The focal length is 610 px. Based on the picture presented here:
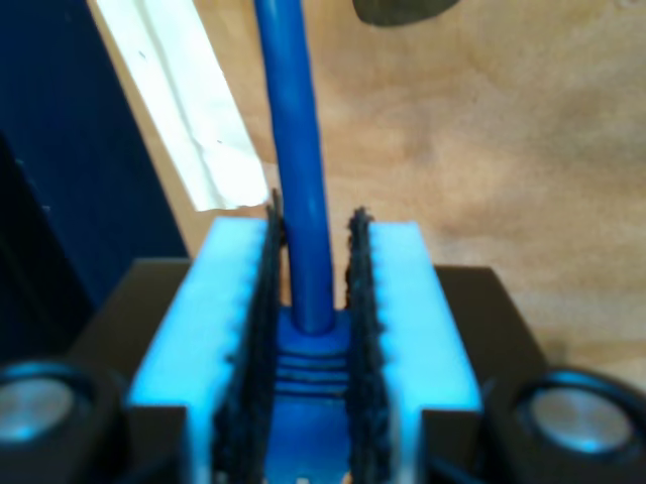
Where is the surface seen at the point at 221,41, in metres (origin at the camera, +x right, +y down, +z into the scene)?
(-0.051, -0.093, 0.289)

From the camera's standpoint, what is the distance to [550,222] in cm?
30.9

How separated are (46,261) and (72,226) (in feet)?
0.10

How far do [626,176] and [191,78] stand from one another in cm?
21.3

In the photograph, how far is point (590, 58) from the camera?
265 millimetres

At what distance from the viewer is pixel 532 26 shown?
263 mm

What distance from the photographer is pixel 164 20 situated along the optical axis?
0.949 ft

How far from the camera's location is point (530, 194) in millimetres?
302

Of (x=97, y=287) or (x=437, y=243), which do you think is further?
(x=97, y=287)

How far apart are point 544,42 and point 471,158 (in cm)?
6.1

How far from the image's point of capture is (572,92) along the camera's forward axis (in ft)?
0.90

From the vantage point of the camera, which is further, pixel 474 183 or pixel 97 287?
pixel 97 287

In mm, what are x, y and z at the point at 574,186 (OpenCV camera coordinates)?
(117, -26, 297)

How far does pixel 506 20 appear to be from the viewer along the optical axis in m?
0.26

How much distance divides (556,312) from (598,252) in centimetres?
4.1

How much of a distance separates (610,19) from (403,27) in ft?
0.28

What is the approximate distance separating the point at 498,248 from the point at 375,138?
0.09m

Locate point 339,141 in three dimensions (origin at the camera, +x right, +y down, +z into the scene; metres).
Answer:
(0.005, -0.049, 0.306)

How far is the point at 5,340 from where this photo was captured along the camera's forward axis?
433 mm

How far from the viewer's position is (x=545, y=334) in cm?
34.2

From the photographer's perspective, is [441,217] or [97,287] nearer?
[441,217]
